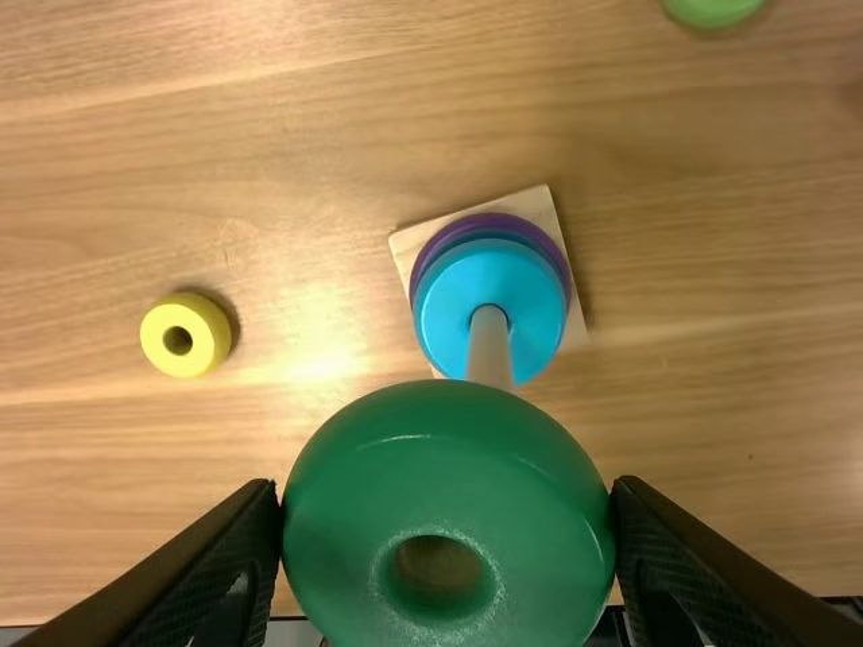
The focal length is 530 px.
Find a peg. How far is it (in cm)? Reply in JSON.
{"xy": [490, 353], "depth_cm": 16.9}
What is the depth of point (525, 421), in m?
0.085
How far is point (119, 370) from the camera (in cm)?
32.2
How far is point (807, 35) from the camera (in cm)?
24.4
